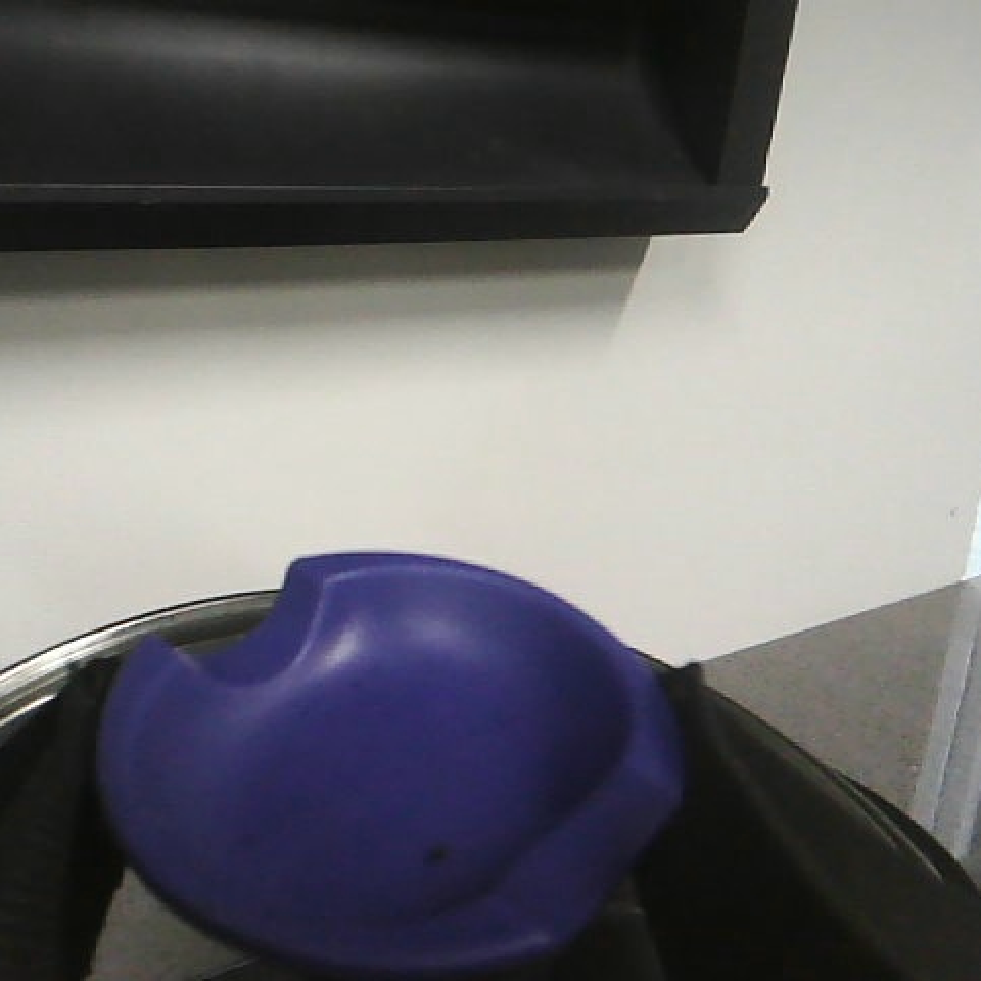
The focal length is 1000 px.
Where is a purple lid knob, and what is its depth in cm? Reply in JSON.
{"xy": [415, 777], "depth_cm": 10.1}
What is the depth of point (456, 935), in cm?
8.6
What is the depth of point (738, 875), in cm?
8.3
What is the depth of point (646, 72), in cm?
50.4
